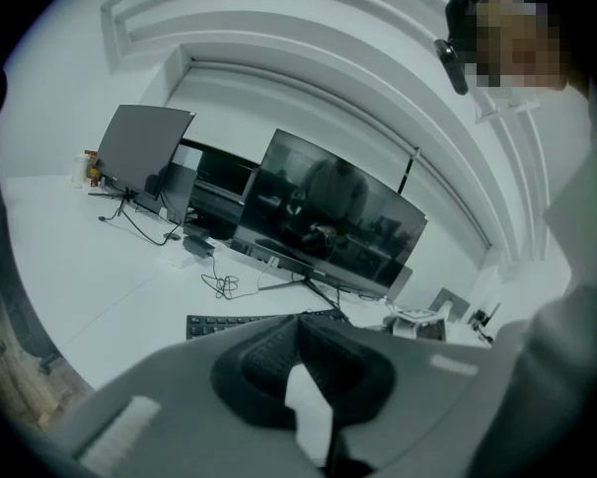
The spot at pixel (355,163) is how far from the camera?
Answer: 84.8 centimeters
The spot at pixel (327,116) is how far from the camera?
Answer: 77.3 centimeters
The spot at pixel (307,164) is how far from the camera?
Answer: 41.0 centimeters
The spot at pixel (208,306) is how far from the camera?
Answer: 29.0 centimeters
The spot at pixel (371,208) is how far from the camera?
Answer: 45.3 centimeters
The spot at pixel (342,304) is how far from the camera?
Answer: 57.2 centimeters
